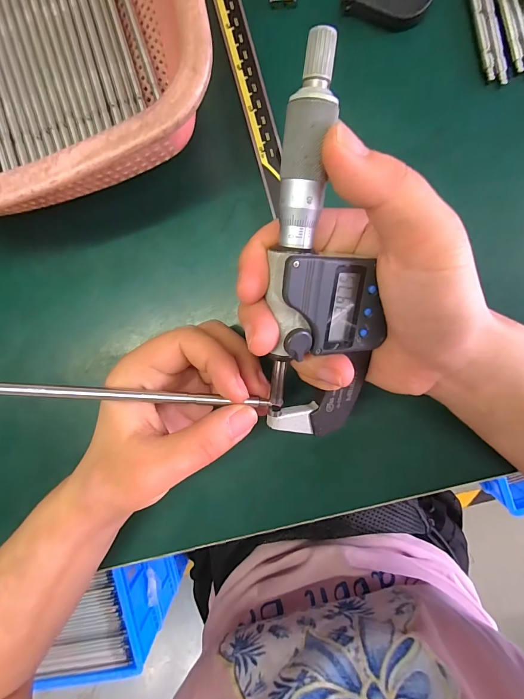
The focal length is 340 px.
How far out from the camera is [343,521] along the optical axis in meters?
0.316

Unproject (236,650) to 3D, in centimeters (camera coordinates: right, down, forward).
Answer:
(-1.7, 19.3, 21.9)

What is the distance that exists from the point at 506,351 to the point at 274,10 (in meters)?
0.239

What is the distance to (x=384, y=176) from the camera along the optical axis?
11.2 centimetres

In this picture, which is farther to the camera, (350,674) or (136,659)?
(136,659)

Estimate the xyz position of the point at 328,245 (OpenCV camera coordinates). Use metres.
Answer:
(0.029, -0.046, 0.150)

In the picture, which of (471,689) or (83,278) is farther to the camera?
(83,278)

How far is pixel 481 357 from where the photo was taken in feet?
0.465

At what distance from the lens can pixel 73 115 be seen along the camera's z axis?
0.696ft

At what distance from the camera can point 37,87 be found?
0.696ft

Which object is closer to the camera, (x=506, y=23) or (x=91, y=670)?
(x=506, y=23)

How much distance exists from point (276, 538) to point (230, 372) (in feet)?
0.828

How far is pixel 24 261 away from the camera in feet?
0.769

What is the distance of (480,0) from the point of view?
0.632 ft

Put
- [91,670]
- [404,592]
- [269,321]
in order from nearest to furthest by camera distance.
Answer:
[269,321], [404,592], [91,670]

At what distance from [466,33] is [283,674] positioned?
0.383 metres

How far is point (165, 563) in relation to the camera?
0.843 meters

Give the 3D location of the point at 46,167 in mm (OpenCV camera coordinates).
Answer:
(-97, -82, 153)

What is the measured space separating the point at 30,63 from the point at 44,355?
183mm

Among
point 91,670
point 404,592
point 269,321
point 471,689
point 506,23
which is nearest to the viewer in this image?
point 269,321

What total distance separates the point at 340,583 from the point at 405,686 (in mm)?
110

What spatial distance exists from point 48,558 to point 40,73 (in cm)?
28.3

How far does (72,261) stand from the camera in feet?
0.764
